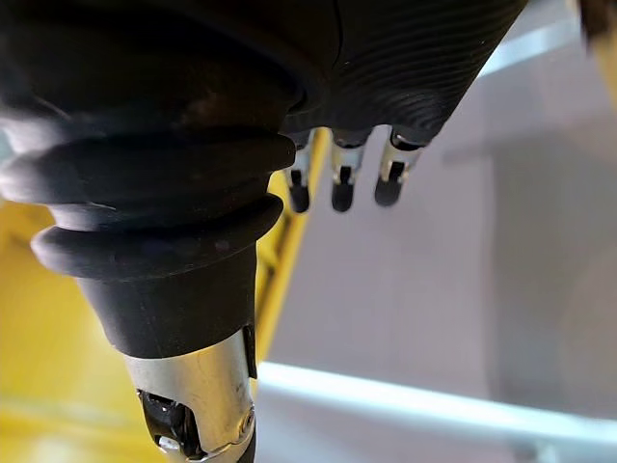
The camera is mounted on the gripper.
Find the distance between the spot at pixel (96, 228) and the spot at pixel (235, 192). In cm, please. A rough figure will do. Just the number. 3
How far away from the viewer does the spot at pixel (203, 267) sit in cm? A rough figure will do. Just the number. 7
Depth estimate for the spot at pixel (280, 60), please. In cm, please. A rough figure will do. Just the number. 6
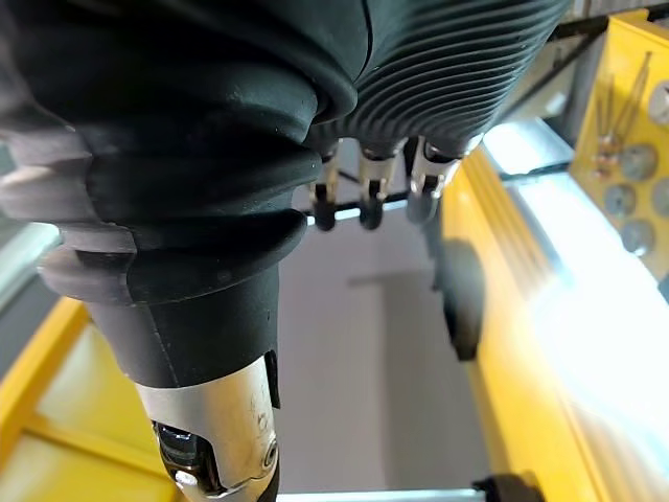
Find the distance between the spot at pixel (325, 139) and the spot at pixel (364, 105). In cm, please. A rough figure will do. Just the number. 2
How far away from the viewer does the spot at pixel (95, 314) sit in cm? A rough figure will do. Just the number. 7
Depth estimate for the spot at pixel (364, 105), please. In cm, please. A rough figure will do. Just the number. 9
